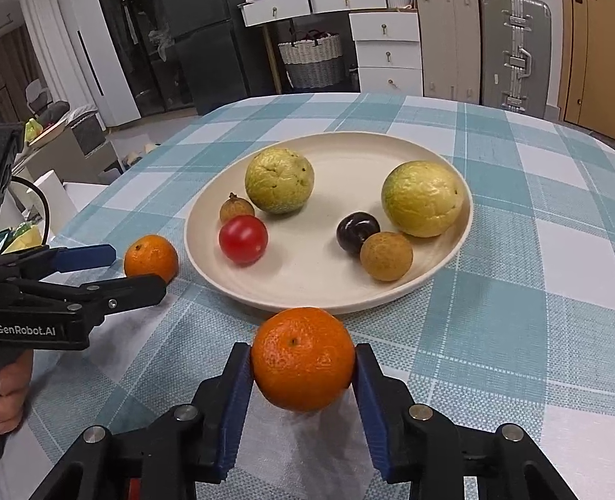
depth of the red tomato at (243, 238)
Answer in a sentence.
Answer:
I'd say 8.0 inches.
Report the depth value at the cream oval plate at (328, 291). Answer in a sentence.
Answer:
That's 7.4 inches.
Please report the distance between the lens and point (171, 212). Answer in a sentence.
Answer:
The depth is 11.9 inches.
Which has the lower depth value, the orange mandarin at (303, 358) or point (457, 38)? Tell me briefly.
Answer:
the orange mandarin at (303, 358)
Which is further off, point (328, 432) or point (117, 372)? Answer in a sentence.
Answer:
It would be point (117, 372).
I'd like the distance from the camera to point (466, 213). Tell me briefly.
Answer:
Estimated at 7.4 inches.
What's the camera depth reading for point (70, 430)? Tell me briefly.
Answer:
5.5 inches.
